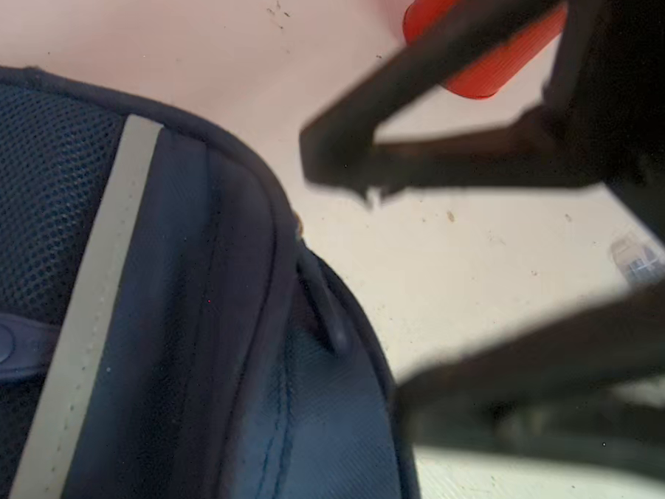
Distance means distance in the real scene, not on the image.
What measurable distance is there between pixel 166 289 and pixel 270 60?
1.016 ft

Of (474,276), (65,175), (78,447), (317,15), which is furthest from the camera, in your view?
(317,15)

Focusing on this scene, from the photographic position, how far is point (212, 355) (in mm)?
100

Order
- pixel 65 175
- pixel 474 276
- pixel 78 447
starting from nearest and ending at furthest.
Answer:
1. pixel 78 447
2. pixel 65 175
3. pixel 474 276

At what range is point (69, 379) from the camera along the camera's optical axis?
89 millimetres

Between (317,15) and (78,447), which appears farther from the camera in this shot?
(317,15)

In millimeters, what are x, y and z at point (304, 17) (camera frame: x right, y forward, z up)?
(-27, 424, 176)

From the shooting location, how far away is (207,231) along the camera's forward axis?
4.66 inches

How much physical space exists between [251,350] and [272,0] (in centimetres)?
38.2

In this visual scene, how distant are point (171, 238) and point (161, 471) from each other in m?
0.050

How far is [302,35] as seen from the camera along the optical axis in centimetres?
41.5

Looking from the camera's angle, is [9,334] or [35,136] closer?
[9,334]

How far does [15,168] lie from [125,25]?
25.6cm

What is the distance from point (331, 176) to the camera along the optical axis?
0.398ft

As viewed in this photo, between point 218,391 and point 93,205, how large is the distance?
5.5 centimetres

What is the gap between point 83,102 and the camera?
0.411ft

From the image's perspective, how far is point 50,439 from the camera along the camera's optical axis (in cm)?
8.4

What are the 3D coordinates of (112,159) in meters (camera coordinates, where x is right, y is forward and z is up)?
(-0.056, 0.119, 0.022)

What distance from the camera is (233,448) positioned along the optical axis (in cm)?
8.4

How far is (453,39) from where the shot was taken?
110 mm

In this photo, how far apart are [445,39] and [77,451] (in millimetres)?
104

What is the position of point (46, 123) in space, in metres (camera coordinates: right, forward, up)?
(-0.075, 0.120, 0.032)
